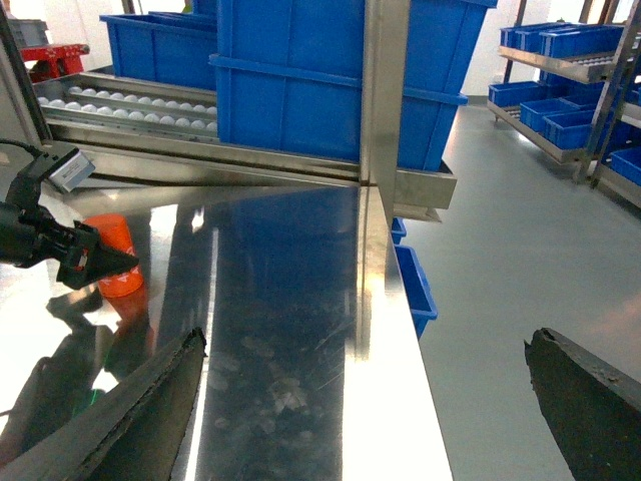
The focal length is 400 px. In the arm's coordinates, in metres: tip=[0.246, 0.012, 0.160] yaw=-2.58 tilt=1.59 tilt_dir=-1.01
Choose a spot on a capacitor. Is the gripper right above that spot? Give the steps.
Capacitor: at (121, 242)
Spot straight below the gripper: below the image
Error right in the image ≈ -0.231 m
Error up in the image ≈ 0.295 m
Image right, in the arm's axes = (cos(yaw), sin(yaw)) = (cos(-2.58), sin(-2.58)) = (-0.846, -0.533)
Image up, in the arm's axes = (-sin(yaw), cos(yaw)) = (0.533, -0.846)
Move = error right × image right + error up × image up = -0.231 × (-0.846, -0.533) + 0.295 × (0.533, -0.846) = (0.353, -0.126) m
New position = tip + move = (0.246, 0.012) + (0.353, -0.126) = (0.599, -0.114) m
Distance to move = √(0.353² + (-0.126)²) = 0.375 m
Lined up (within 0.02 m)? 0.375 ≥ 0.02, so no
